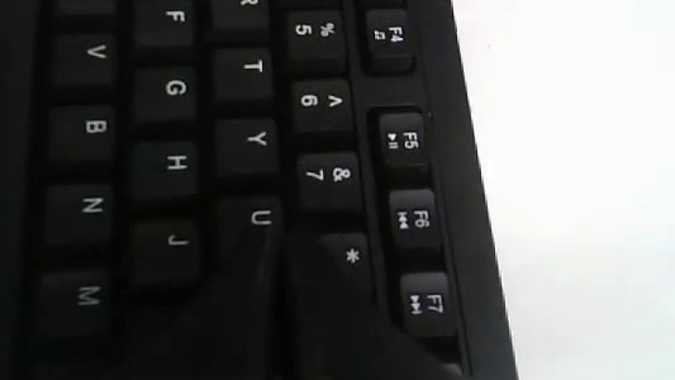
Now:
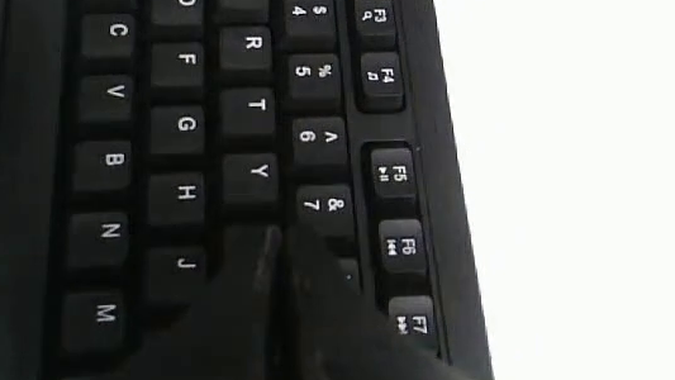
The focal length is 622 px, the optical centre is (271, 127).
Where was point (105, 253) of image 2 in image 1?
[87, 229]
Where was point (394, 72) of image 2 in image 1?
[403, 31]
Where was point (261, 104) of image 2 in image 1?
[258, 66]
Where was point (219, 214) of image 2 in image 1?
[213, 186]
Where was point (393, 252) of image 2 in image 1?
[404, 225]
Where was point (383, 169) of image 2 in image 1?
[392, 135]
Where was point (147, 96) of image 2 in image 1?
[131, 57]
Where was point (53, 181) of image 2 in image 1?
[27, 151]
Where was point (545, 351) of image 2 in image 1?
[563, 330]
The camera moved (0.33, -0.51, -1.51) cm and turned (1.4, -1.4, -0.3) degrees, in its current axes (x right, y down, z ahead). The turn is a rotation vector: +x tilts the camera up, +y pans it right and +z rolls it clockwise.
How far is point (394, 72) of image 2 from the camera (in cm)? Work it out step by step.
In image 1: (403, 31)
Lens distortion: small
With the camera's turn undone = (403, 31) rotated by (-1.4, 1.4, 0.3) degrees = (419, 47)
Parallax in x = 419 − 394 = 25 px
Pixels from centre = 419 − 271 = 148 px
Depth = (focal length × move right − pixels from centre × move ahead) / parallax = (622 × 0.33 − 148 × (-1.51)) / 25 = (205.26 − (-223.48)) / 25 = 428.74 / 25 = 17.1 cm
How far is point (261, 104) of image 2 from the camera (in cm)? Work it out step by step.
In image 1: (258, 66)
Lens distortion: small
With the camera's turn undone = (258, 66) rotated by (-1.4, 1.4, 0.3) degrees = (273, 81)
Parallax in y = 81 − 104 = -23 px
Pixels from centre = 81 − 127 = -46 px
Depth = (focal length × move down − pixels from centre × move ahead) / parallax = (622 × (-0.51) − (-46) × (-1.51)) / (-23) = (-317.22 − 69.46) / (-23) = -386.68 / (-23) = 16.8 cm
